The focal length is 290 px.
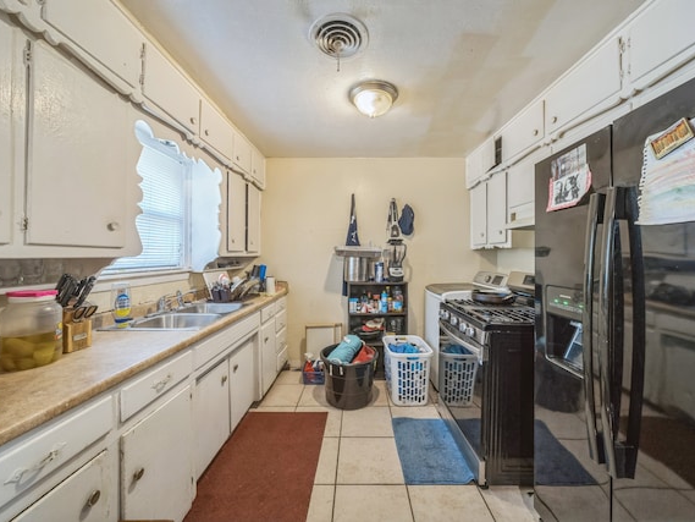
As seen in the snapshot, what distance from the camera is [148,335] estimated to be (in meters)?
1.39

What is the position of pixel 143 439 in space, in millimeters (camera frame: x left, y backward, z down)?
(751, -1076, 657)

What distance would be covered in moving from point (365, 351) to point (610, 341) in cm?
193

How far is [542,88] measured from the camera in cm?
184

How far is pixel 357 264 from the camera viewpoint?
3.04 meters

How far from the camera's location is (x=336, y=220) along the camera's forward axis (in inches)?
128

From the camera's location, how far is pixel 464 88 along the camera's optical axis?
1.87 m

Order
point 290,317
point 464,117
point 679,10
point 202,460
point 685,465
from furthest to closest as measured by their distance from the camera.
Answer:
point 290,317
point 464,117
point 202,460
point 679,10
point 685,465

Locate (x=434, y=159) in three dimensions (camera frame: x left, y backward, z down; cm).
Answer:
(-99, -321, -115)

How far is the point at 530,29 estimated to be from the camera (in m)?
1.37

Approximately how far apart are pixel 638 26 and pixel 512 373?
5.54 ft

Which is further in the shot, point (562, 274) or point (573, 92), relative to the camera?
point (573, 92)

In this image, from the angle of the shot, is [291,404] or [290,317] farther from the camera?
[290,317]

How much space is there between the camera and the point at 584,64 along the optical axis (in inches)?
59.6

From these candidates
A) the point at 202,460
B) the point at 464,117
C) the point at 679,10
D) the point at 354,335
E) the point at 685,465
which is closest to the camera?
the point at 685,465

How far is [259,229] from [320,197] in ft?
2.53

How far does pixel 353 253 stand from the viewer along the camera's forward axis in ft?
10.4

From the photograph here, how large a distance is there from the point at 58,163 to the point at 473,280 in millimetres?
3309

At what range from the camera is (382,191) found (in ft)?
10.6

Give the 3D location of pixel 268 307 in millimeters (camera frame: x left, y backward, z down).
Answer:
(706, -2577, 414)

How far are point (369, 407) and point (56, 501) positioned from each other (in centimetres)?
193

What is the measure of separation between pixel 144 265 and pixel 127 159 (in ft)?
3.05

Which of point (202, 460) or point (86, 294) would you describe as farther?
point (202, 460)
